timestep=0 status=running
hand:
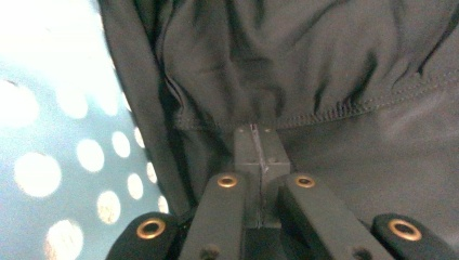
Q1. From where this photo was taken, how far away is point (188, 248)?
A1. Approx. 5.0 centimeters

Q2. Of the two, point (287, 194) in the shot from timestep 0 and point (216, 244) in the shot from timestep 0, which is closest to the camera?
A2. Point (216, 244) in the shot from timestep 0

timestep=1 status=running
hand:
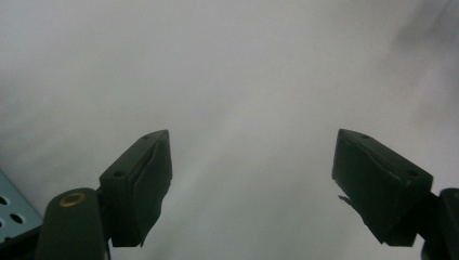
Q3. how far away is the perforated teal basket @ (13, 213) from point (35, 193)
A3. Approx. 2.8 centimeters

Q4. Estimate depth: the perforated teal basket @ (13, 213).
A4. Approx. 13.7 centimeters

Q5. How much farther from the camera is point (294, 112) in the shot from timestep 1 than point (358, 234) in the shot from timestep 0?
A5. 15.3 centimeters

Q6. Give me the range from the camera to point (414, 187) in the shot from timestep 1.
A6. Approx. 6.4 centimeters

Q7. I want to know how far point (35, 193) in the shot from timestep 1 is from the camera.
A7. Approx. 16.3 centimeters

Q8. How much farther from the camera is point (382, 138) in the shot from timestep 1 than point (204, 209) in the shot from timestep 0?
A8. 15.2 centimeters

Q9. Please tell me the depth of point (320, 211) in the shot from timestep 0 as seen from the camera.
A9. Approx. 6.1 centimeters

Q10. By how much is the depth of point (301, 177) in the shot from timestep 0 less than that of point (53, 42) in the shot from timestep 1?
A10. 11.5 centimeters

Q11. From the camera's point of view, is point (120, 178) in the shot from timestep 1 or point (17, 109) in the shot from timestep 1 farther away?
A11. Point (17, 109) in the shot from timestep 1

